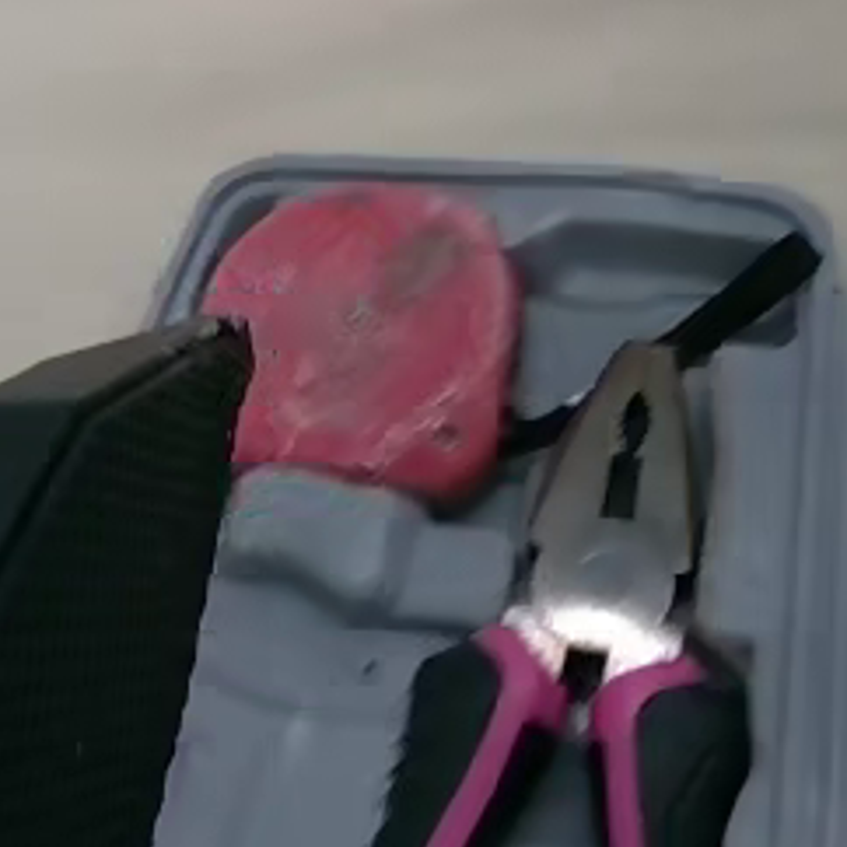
[request] Find the depth of the red tape measure at <365, 348>. [centimeters]
[reply] 23.2
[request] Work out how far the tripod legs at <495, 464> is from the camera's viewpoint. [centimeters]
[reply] No tripod legs in this image.
[request] Locate the pliers and estimate the distance from the camera (centimeters).
[reply] <600, 603>, 20.3cm
